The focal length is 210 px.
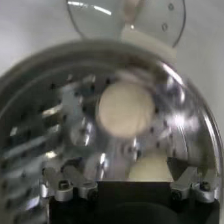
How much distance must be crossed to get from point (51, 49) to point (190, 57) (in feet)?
1.268

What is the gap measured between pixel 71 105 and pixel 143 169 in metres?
0.127

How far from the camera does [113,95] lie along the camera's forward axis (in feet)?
0.926

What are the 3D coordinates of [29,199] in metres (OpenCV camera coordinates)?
(-0.103, 0.109, 0.268)

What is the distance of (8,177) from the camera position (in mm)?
265

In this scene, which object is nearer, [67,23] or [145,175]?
[145,175]

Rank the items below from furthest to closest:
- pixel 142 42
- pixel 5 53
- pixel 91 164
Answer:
pixel 5 53
pixel 91 164
pixel 142 42

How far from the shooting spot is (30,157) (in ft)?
0.894

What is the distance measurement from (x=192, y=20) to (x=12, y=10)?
40.8 cm

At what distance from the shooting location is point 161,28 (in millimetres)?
493

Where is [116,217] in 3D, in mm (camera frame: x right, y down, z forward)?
(3, 62, 126)

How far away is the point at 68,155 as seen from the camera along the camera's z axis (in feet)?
0.929

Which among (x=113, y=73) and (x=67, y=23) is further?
(x=67, y=23)

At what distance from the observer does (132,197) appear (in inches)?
5.84

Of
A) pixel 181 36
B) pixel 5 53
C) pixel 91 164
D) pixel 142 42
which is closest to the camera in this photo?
pixel 142 42

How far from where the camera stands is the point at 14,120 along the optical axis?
0.887 ft

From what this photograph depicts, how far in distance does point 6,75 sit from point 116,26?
1.056 feet

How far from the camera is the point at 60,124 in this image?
0.285 m

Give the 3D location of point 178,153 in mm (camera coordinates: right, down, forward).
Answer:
(94, 58, 297)

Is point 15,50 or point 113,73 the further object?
point 15,50

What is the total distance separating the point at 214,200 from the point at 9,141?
235 millimetres

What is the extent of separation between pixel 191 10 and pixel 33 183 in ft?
1.682

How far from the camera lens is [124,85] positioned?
0.286 metres
